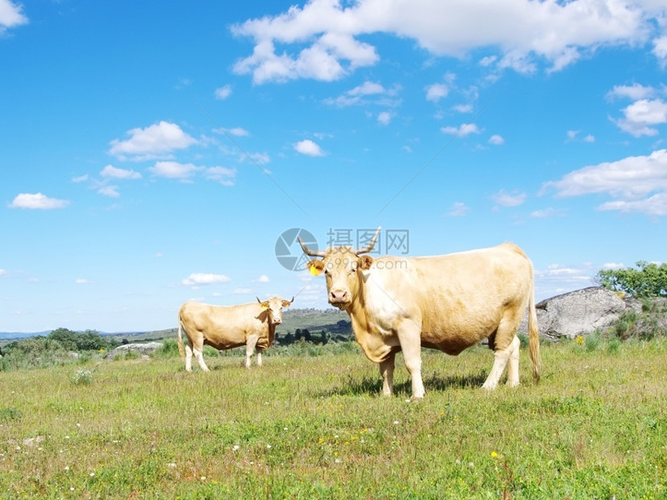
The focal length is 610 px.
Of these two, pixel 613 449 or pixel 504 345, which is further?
pixel 504 345

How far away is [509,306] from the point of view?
35.0 feet

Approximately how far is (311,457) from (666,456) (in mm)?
3474

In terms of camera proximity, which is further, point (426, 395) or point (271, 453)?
point (426, 395)

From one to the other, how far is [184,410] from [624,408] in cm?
669

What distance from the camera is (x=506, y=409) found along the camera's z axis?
316 inches

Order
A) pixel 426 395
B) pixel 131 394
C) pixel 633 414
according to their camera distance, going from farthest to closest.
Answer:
pixel 131 394 → pixel 426 395 → pixel 633 414

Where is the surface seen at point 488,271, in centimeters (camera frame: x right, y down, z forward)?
(273, 38, 1061)

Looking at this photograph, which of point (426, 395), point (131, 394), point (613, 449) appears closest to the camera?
point (613, 449)

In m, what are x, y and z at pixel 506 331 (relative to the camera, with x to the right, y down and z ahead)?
(3.06, 1.44, 10.63)

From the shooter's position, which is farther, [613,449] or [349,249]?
[349,249]

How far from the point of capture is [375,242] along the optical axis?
987cm

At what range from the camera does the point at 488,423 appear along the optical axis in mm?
7219

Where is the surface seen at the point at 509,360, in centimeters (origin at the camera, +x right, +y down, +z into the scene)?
(315, 197, 1077)

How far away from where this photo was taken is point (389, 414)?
8036mm

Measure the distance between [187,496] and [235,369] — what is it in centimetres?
1133

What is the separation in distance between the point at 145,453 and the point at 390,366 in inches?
179

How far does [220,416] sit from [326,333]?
20.1 metres

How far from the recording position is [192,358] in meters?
20.0

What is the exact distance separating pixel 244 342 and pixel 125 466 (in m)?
12.8

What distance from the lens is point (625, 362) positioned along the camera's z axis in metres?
12.4

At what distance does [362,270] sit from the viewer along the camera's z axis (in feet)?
33.3

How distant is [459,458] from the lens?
597cm
